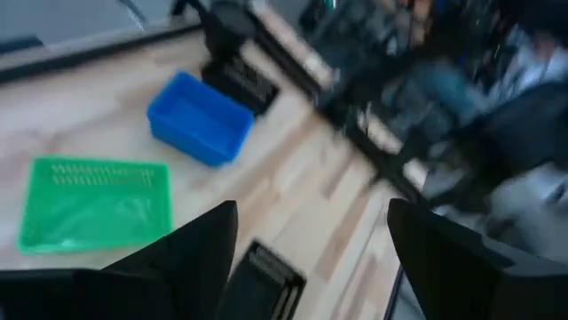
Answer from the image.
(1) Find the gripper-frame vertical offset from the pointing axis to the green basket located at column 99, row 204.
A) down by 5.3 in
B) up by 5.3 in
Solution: A)
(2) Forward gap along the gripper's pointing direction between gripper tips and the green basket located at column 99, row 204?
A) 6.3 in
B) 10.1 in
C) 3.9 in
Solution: B)
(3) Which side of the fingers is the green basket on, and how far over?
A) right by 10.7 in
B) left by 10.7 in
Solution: B)
